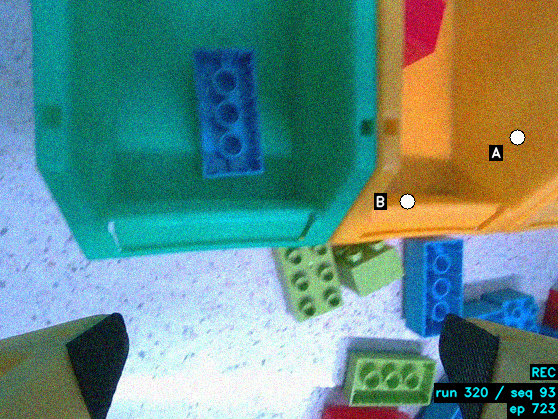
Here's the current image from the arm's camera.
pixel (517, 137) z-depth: 19.5 centimetres
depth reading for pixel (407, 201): 19.1 centimetres
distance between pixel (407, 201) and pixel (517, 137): 7.6 centimetres
